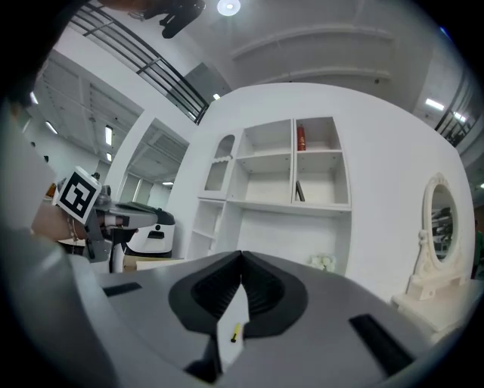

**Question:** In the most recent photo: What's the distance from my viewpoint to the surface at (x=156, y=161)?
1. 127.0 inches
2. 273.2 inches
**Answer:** 1

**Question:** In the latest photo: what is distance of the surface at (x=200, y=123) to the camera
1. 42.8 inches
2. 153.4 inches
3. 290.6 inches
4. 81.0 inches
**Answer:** 4

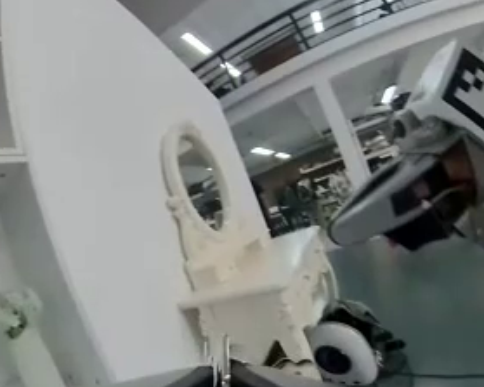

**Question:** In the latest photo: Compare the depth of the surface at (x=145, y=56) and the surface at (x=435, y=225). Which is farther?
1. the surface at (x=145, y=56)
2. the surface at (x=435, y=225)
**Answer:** 1

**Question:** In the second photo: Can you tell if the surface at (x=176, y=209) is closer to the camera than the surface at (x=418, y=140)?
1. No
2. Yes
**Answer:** 1

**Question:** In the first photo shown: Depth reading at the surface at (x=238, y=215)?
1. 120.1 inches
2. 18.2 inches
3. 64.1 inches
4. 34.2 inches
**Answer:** 4

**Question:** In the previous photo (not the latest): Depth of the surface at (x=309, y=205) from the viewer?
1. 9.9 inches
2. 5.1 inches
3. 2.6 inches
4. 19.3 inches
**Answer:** 4

